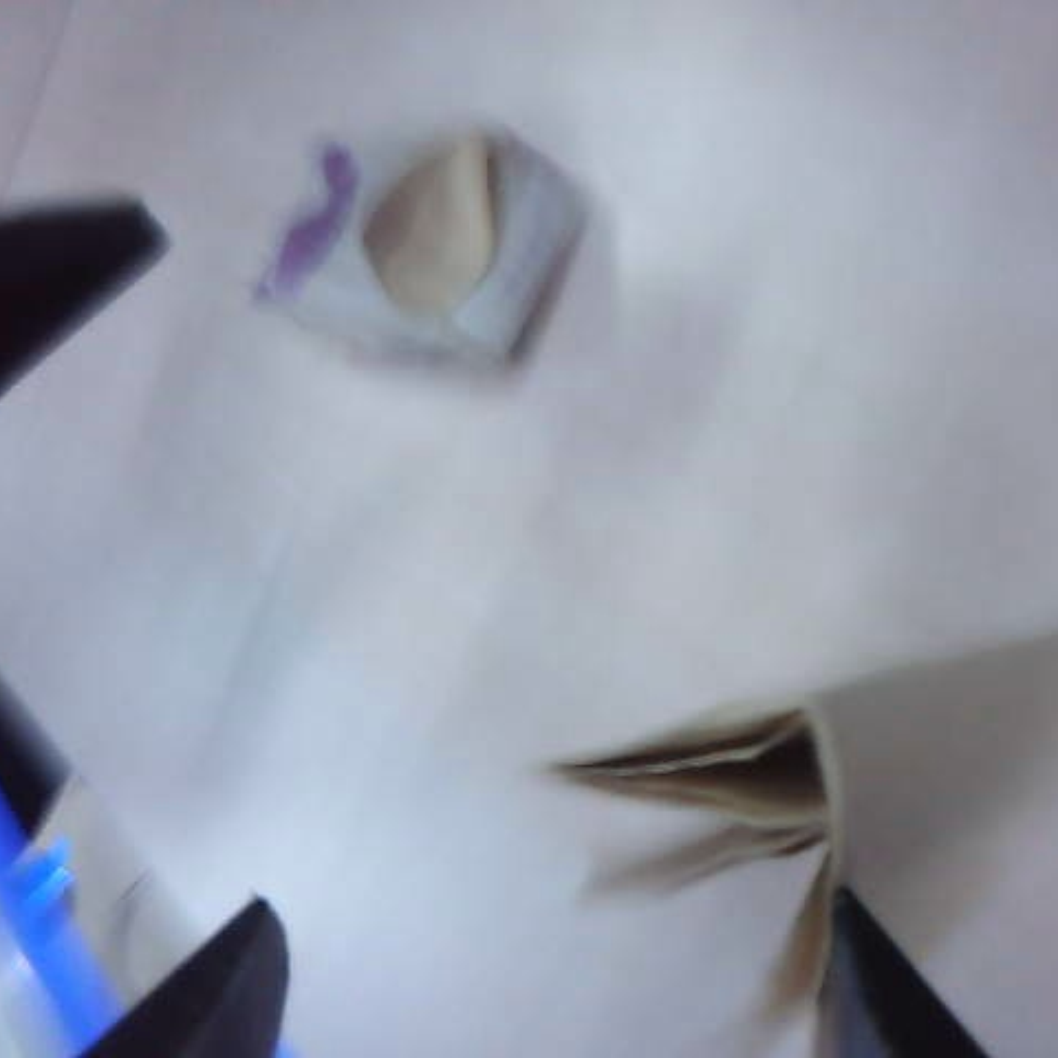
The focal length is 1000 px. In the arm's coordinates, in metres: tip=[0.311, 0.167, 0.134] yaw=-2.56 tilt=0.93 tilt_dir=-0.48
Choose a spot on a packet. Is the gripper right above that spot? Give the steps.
Packet: at (428, 247)
Where the gripper would land: (929, 848)
Offset right in the picture: about -0.108 m
Offset up in the picture: about 0.134 m
Picture right, in the arm's axes = (cos(yaw), sin(yaw)) = (cos(-2.56), sin(-2.56)) = (-0.836, -0.549)
Picture up, in the arm's axes = (-sin(yaw), cos(yaw)) = (0.549, -0.836)
Move = offset right * picture right + offset up * picture up = -0.108 * (-0.836, -0.549) + 0.134 * (0.549, -0.836) = (0.164, -0.053) m
New position = tip + move = (0.311, 0.167) + (0.164, -0.053) = (0.475, 0.114) m
Length of the move = sqrt(0.164^2 + (-0.053)^2) = 0.172 m
Lined up (within 0.02 m)? 0.172 >= 0.02, so no
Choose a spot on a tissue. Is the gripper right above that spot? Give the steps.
Tissue: at (823, 772)
Where the gripper would land: (929, 848)
Offset right in the picture: about -0.018 m
Offset up in the picture: about 0.013 m
Picture right, in the arm's axes = (cos(yaw), sin(yaw)) = (cos(-2.56), sin(-2.56)) = (-0.836, -0.549)
Picture up, in the arm's axes = (-sin(yaw), cos(yaw)) = (0.549, -0.836)
Move = offset right * picture right + offset up * picture up = -0.018 * (-0.836, -0.549) + 0.013 * (0.549, -0.836) = (0.022, -0.001) m
New position = tip + move = (0.311, 0.167) + (0.022, -0.001) = (0.333, 0.166) m
Length of the move = sqrt(0.022^2 + (-0.001)^2) = 0.022 m
Lined up (within 0.02 m)? 0.022 >= 0.02, so no
